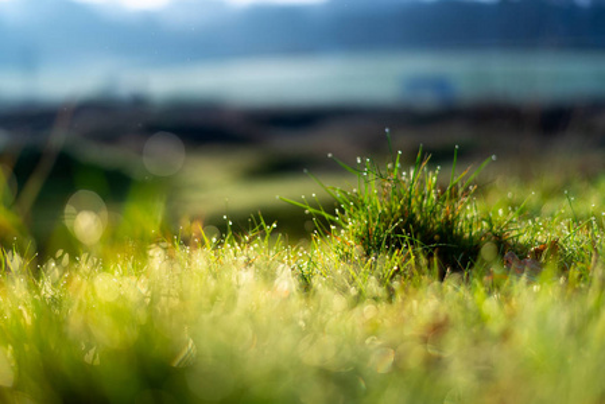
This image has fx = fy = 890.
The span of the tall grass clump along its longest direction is 19.0 cm.
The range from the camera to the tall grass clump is 75.0 cm.
